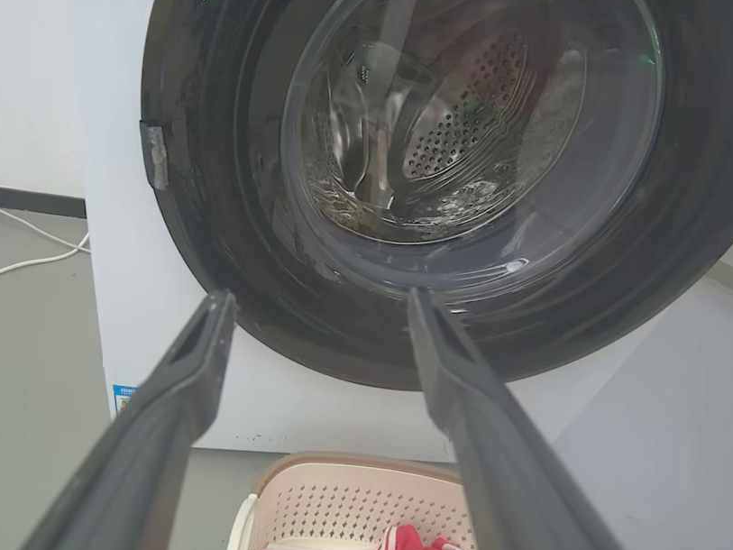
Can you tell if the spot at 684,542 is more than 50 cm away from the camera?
yes
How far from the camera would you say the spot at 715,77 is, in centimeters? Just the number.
32.9
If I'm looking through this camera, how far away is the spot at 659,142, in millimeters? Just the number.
365
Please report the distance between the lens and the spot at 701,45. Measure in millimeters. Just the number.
318
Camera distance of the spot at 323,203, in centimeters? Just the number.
40.1
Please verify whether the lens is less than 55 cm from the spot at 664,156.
yes
